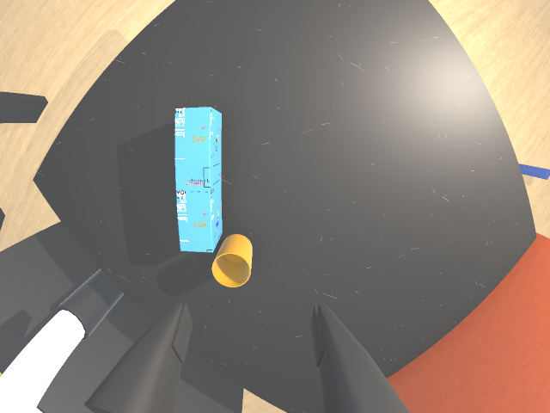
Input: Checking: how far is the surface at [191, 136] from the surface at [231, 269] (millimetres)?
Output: 185mm.
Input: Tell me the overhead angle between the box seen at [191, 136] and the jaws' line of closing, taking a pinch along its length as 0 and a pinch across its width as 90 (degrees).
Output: 89 deg.
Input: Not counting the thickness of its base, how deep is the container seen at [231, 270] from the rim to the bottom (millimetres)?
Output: 65mm.
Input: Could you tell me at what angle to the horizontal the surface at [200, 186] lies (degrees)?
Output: 0 deg.
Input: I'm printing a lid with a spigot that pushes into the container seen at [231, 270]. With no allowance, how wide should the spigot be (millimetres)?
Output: 44mm.
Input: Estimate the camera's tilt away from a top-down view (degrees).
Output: 14 deg.
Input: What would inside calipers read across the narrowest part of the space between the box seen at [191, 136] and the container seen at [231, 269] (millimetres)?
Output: 8mm.
